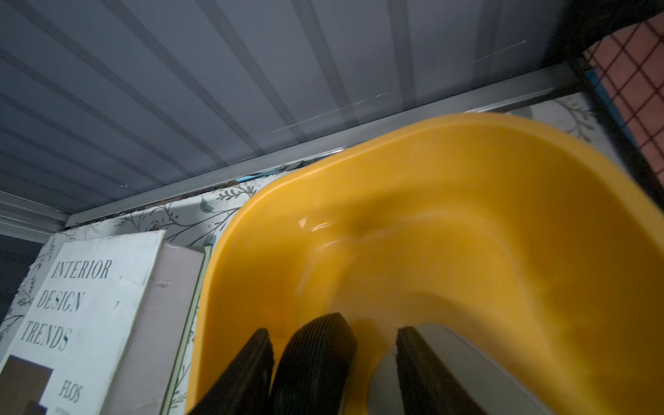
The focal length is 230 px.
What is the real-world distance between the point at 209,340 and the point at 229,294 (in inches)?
0.80

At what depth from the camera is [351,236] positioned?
0.155 meters

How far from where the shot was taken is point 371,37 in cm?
16.5

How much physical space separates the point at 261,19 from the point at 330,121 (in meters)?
0.096

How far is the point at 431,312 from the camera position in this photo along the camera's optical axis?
0.126 metres

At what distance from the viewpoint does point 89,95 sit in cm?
20.6

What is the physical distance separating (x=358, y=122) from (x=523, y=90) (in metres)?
0.130

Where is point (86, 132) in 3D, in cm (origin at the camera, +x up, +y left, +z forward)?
(7.3, 25.8, 24.5)

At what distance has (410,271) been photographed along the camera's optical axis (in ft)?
0.450

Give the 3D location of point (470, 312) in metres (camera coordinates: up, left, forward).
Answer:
(-0.050, -0.071, 0.119)

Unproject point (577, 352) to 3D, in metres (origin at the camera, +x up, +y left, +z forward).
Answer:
(-0.055, -0.099, 0.093)

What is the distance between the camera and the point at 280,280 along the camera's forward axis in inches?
5.84

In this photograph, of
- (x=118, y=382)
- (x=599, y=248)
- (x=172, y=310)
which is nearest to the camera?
(x=599, y=248)

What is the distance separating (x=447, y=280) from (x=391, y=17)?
160 millimetres

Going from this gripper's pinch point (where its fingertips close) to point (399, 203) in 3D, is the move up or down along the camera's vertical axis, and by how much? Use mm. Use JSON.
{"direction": "up", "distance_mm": 52}

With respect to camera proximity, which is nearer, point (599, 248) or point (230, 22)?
point (599, 248)

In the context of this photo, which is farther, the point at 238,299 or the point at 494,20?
the point at 494,20

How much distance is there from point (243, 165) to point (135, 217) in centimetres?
15.0

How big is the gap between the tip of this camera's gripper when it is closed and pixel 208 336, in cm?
5.5

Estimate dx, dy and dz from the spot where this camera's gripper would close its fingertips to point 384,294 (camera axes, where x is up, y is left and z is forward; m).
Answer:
(0.002, -0.031, 0.043)

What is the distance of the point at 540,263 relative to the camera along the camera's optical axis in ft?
0.343

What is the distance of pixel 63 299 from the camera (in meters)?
0.198

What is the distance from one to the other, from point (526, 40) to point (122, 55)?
29.8cm

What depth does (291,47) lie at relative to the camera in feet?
0.560

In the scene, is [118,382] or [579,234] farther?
[118,382]

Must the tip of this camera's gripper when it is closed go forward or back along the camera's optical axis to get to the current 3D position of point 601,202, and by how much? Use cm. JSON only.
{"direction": "back", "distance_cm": 2.5}

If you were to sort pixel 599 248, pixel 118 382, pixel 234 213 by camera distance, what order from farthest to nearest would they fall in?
pixel 234 213
pixel 118 382
pixel 599 248
